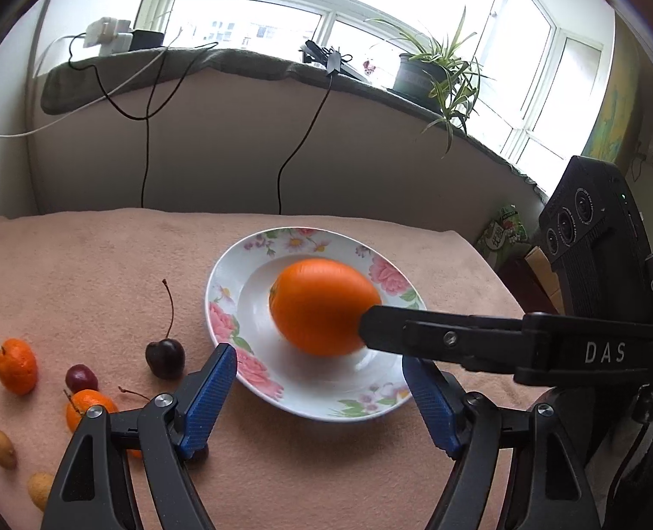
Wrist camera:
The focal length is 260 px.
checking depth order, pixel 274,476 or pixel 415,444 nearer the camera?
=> Pixel 274,476, it seems.
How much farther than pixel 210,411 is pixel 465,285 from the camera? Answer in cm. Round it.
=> by 26 cm
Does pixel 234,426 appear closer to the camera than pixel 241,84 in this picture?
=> yes
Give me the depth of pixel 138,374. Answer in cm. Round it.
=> 13 cm or so.
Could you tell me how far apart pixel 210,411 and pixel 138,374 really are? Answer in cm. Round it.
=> About 10 cm, straight-line.
